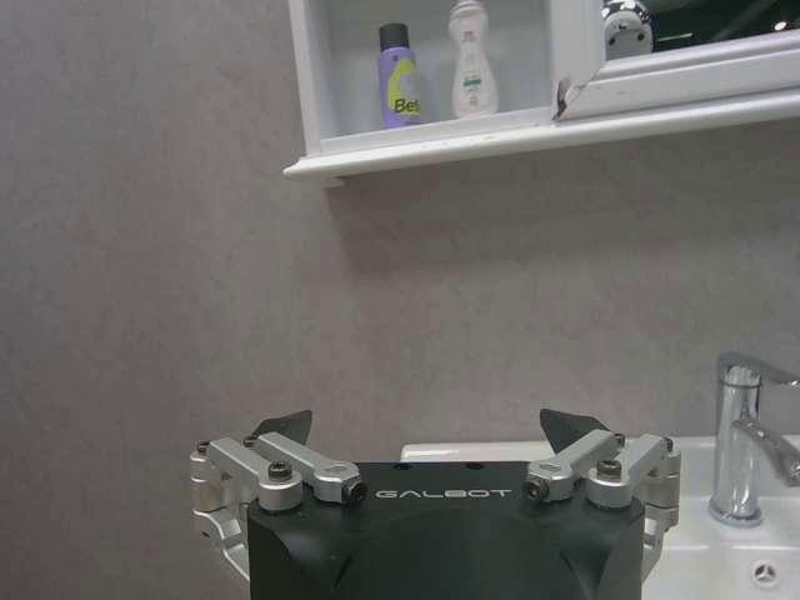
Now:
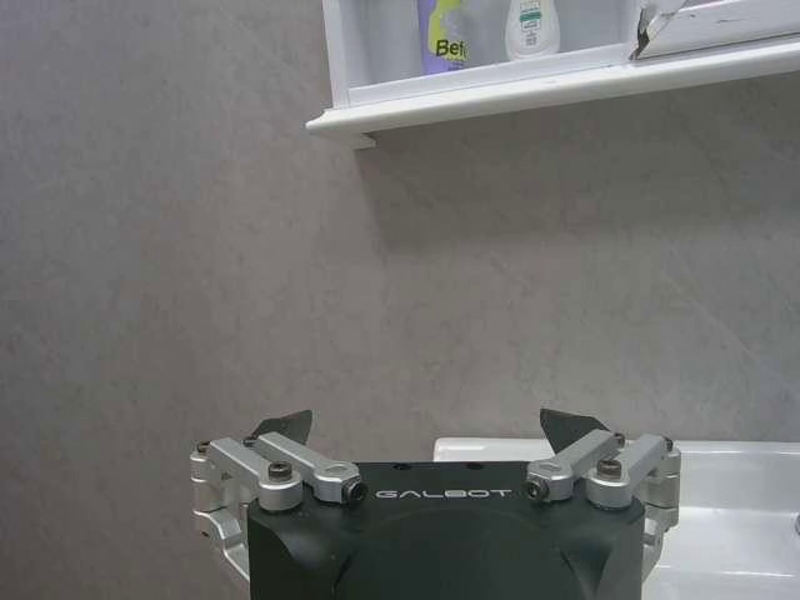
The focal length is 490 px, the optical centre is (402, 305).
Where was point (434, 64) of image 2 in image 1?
[393, 119]
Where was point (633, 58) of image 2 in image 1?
[555, 119]
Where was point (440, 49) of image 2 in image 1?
[398, 107]
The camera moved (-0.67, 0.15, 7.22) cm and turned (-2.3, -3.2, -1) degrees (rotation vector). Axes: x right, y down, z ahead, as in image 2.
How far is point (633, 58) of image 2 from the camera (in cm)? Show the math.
In image 1: (555, 119)
Lens distortion: small
Corrected for the turn = (555, 119) rotated by (2.3, 3.2, 1) degrees = (592, 95)
Parallax in x = 592 − 633 = -41 px
Pixels from centre = 592 − 402 = 190 px
Depth = (focal length × move right − pixels from centre × move ahead) / parallax = (490 × (-0.67) − 190 × 7.22) / (-41) = (-328.3 − 1371.8) / (-41) = -1700.1 / (-41) = 41.5 cm
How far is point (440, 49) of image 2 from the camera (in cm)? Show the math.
In image 1: (398, 107)
Lens distortion: small
Corrected for the turn = (398, 107) rotated by (2.3, 3.2, 1) degrees = (429, 84)
Parallax in y = 84 − 49 = 35 px
Pixels from centre = 84 − 305 = -221 px
Depth = (focal length × move down − pixels from centre × move ahead) / parallax = (490 × 0.15 − (-221) × 7.22) / 35 = (73.5 − (-1595.62)) / 35 = 1669.12 / 35 = 47.7 cm
